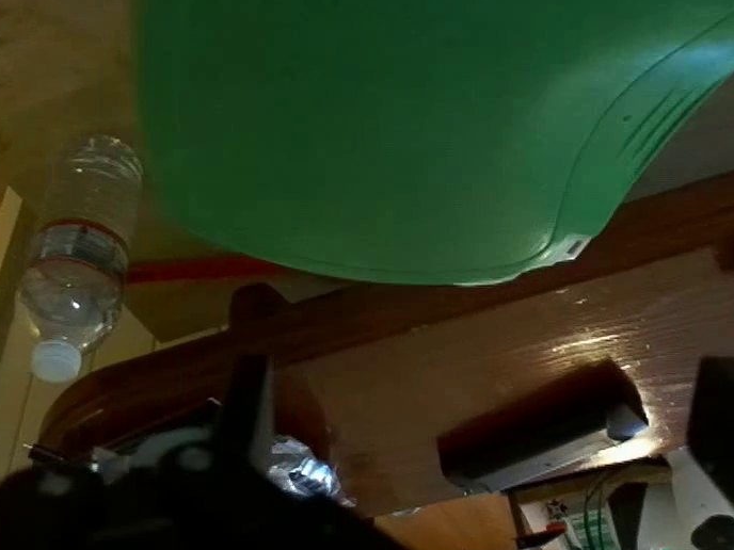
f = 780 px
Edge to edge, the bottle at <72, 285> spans 2.3 inches.
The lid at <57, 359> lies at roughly 18.5 inches from the camera.
